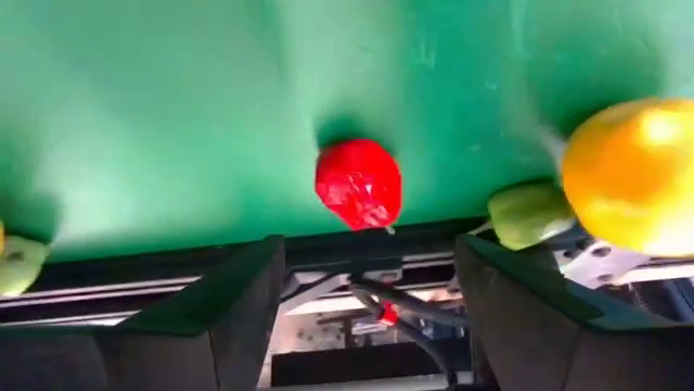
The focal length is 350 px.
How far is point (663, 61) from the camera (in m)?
0.118
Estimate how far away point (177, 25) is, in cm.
10.0
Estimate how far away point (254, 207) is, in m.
0.179
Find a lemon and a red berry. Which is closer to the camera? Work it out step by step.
Lemon: at (634, 175), depth ≈ 10.8 cm
Red berry: at (358, 183), depth ≈ 13.0 cm
Compare the depths: 10.8 < 13.0
Closer: lemon
